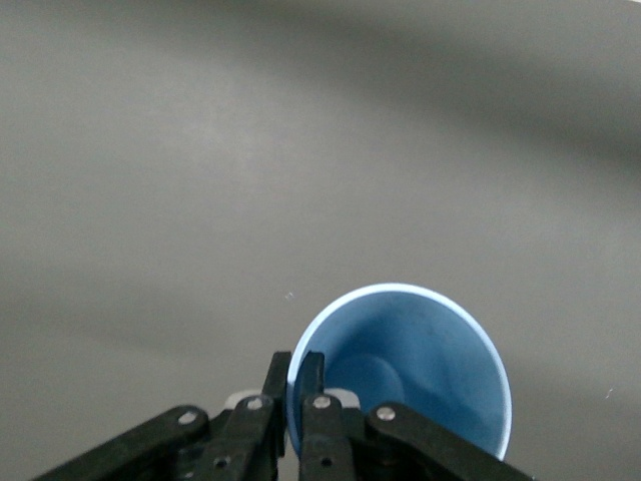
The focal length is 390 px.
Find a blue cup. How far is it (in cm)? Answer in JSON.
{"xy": [399, 343], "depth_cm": 19.0}
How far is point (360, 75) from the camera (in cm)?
49.5
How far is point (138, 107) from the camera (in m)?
0.495
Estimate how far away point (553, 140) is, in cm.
49.9
